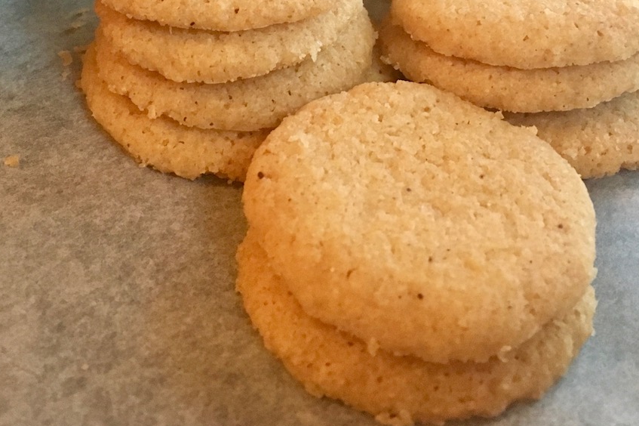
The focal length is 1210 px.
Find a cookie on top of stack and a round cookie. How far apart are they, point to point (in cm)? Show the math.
Cookie on top of stack: at (416, 255), depth ≈ 16.1 cm
Round cookie: at (392, 371), depth ≈ 16.1 cm
Difference across the image ≈ 1.6 cm
Depth difference = 16.1 - 16.1 = 0.0 cm
Distance = √(difference across the image² + depth difference²) = √(1.6² + 0.0²) = 1.6 cm
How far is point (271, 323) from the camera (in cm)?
16.9
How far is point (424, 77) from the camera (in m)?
0.20
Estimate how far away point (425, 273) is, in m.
0.16
